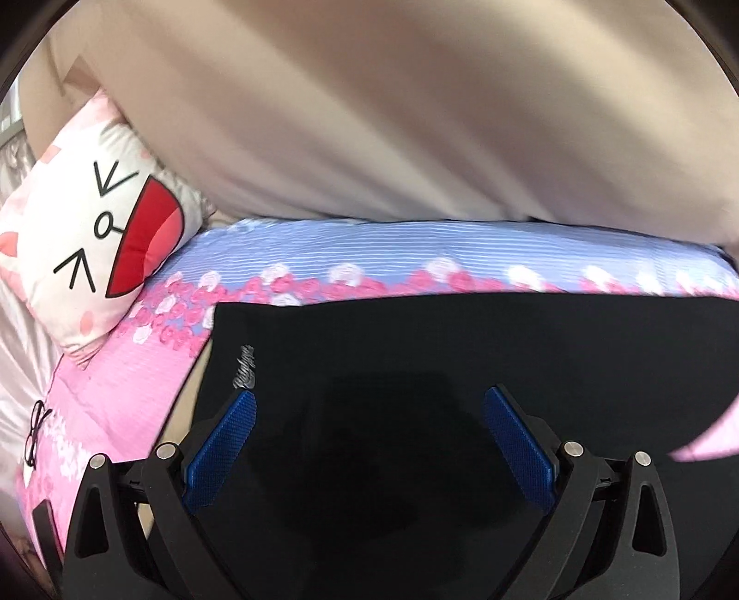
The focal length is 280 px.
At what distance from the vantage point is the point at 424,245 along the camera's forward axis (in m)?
0.32

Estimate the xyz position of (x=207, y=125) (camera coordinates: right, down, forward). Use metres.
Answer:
(-0.195, -0.221, 0.248)

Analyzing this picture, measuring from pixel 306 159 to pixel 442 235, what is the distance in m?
0.18

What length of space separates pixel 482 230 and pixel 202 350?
13.77 inches

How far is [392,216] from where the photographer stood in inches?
13.97

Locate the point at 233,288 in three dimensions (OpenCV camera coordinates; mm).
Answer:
(-169, -27, 326)

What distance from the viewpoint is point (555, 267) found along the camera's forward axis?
0.28m

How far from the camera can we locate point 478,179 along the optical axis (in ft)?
0.89

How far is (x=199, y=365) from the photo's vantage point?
0.25 metres

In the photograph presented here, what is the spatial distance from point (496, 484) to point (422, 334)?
0.13 meters

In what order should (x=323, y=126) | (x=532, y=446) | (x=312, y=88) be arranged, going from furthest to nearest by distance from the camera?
(x=323, y=126)
(x=312, y=88)
(x=532, y=446)

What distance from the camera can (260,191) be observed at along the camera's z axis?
0.34 metres

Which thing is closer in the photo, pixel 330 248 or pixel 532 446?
pixel 532 446

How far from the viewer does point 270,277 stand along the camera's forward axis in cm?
32.8

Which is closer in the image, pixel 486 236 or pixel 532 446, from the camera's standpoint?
pixel 532 446

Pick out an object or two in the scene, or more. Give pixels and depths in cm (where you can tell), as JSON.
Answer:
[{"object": "cat-face pillow", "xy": [93, 222]}, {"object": "pink rose-print bedsheet", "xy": [115, 383]}, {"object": "beige curtain", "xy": [415, 115], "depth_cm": 21.4}]

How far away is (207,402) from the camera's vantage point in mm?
213

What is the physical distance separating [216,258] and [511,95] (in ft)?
1.36
